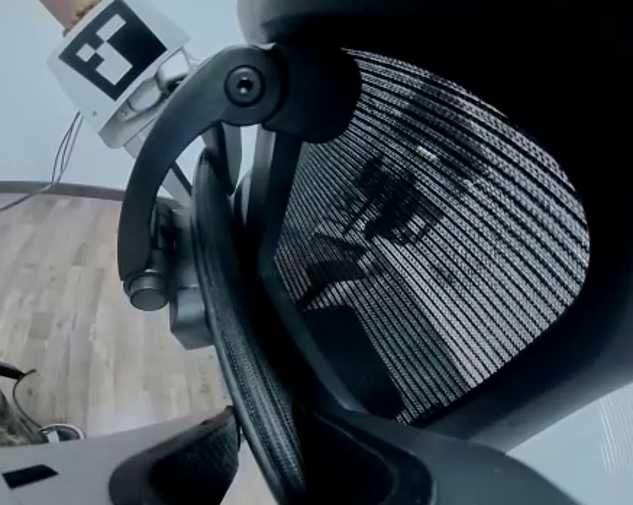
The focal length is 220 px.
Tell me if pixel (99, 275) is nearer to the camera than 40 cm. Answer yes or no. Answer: no
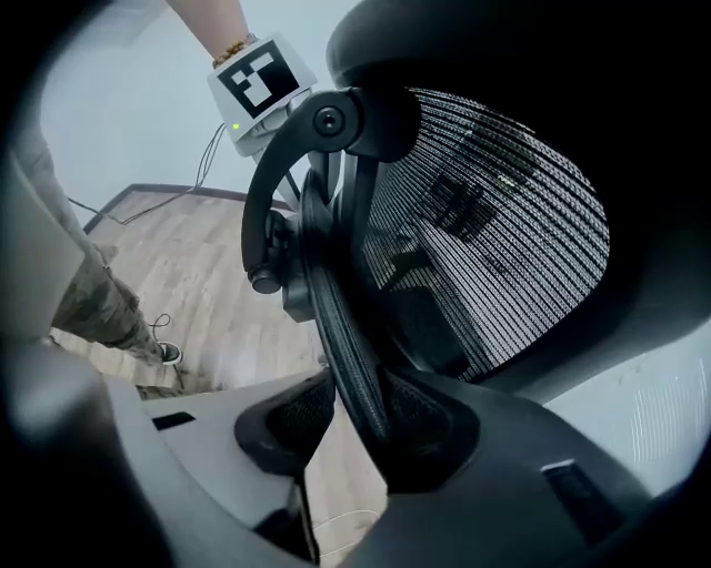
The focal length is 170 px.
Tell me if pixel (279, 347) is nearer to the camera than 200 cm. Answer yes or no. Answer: yes
